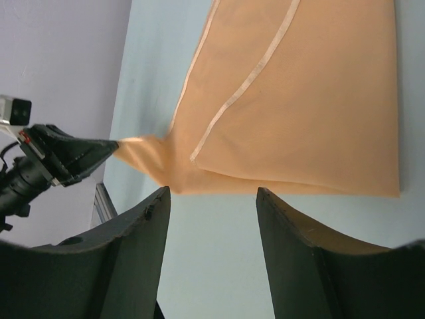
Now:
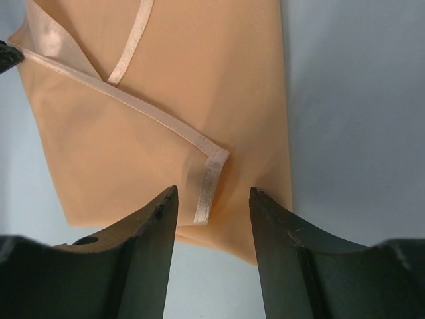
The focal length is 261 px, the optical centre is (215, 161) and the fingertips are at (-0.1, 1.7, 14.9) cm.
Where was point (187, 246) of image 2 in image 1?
[316, 196]
